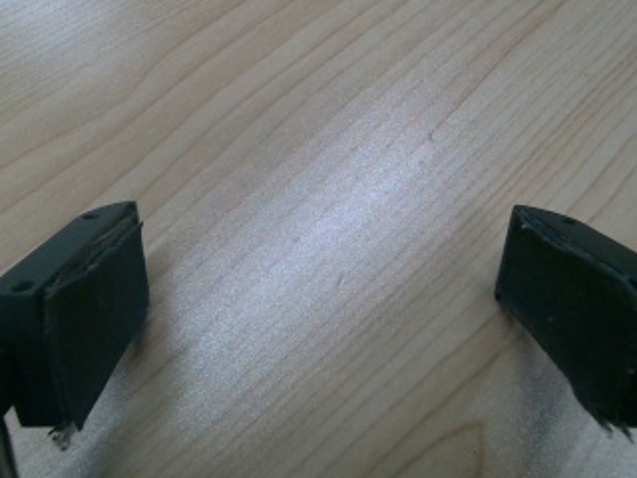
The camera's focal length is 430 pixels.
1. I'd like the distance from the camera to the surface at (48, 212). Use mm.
The depth is 106 mm.
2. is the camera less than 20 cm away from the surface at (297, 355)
Yes.
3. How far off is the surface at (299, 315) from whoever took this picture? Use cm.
Approximately 10.1 cm.
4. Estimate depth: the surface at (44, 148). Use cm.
11.3 cm, roughly.
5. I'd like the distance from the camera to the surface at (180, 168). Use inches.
Estimated at 4.5 in.
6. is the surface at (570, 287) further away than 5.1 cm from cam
Yes.
